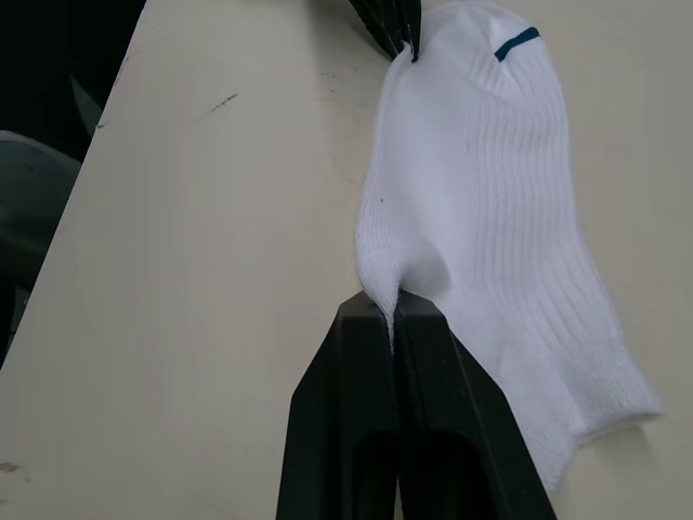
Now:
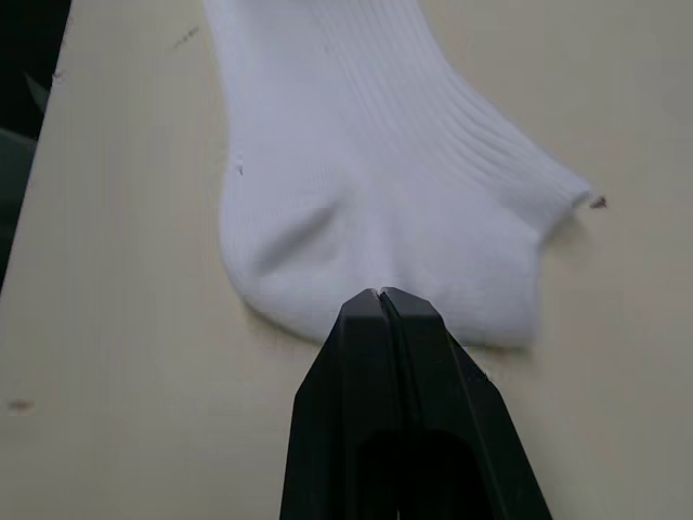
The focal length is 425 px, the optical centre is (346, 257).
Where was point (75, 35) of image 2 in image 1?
[121, 89]
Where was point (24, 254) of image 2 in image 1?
[38, 307]
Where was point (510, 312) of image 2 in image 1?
hidden
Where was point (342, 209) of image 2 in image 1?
hidden
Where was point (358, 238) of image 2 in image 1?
hidden
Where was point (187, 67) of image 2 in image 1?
[221, 132]
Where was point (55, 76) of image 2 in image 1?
[99, 126]
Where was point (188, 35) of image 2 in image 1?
[226, 99]
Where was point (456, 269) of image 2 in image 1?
hidden
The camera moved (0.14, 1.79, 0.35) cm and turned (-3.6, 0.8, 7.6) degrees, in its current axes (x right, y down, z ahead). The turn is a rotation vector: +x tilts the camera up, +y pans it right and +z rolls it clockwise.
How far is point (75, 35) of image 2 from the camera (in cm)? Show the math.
Same point in image 1: (121, 89)
Lens distortion: small
Corrected for the turn = (121, 89) rotated by (3.6, -0.8, -7.6) degrees = (85, 89)
Shift in y = 89 - 35 = 54 px
Pixels from centre = 89 - 257 = -168 px
Depth = (focal length * move down - pixels from centre * move ahead) / shift = (425 * 1.79 - (-168) * 0.35) / 54 = (760.75 - (-58.8)) / 54 = 819.55 / 54 = 15.2 cm
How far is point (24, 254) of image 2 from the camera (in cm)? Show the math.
Same point in image 1: (38, 307)
Lens distortion: small
Corrected for the turn = (38, 307) rotated by (3.6, -0.8, -7.6) degrees = (39, 321)
Shift in y = 321 - 254 = 67 px
Pixels from centre = 321 - 257 = 64 px
Depth = (focal length * move down - pixels from centre * move ahead) / shift = (425 * 1.79 - 64 * 0.35) / 67 = (760.75 - 22.4) / 67 = 738.35 / 67 = 11.0 cm
